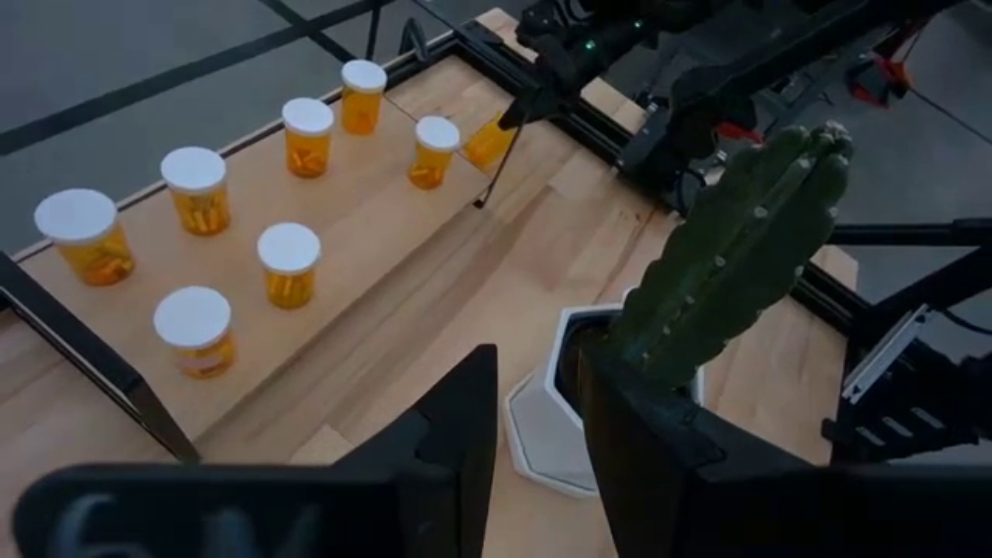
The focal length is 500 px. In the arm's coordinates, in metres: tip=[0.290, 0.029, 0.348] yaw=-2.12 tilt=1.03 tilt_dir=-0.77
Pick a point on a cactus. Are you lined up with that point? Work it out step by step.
Cactus: pixel (752, 233)
Going straight down, the gripper lands: below the picture
Offset right in the picture ≈ 0.132 m
Offset up in the picture ≈ 0.115 m
Picture right, in the arm's axes = (cos(yaw), sin(yaw)) = (cos(-2.12), sin(-2.12)) = (-0.522, -0.853)
Picture up, in the arm's axes = (-sin(yaw), cos(yaw)) = (0.853, -0.522)
Move = offset right × picture right + offset up × picture up = 0.132 × (-0.522, -0.853) + 0.115 × (0.853, -0.522) = (0.029, -0.173) m
Goal = tip + move = (0.290, 0.029) + (0.029, -0.173) = (0.319, -0.144) m
Distance to move = √(0.029² + (-0.173)²) = 0.175 m
Lined up (within 0.02 m)? 0.175 ≥ 0.02, so no
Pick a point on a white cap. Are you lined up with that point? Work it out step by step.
White cap: pixel (78, 211)
Going straight down, the gripper lands: below the picture
Offset right in the picture ≈ -0.234 m
Offset up in the picture ≈ 0.195 m
Picture right, in the arm's axes = (cos(yaw), sin(yaw)) = (cos(-2.12), sin(-2.12)) = (-0.522, -0.853)
Picture up, in the arm's axes = (-sin(yaw), cos(yaw)) = (0.853, -0.522)
Move = offset right × picture right + offset up × picture up = -0.234 × (-0.522, -0.853) + 0.195 × (0.853, -0.522) = (0.288, 0.098) m
Goal = tip + move = (0.290, 0.029) + (0.288, 0.098) = (0.578, 0.127) m
Distance to move = √(0.288² + 0.098²) = 0.304 m
Lined up (within 0.02 m)? 0.304 ≥ 0.02, so no
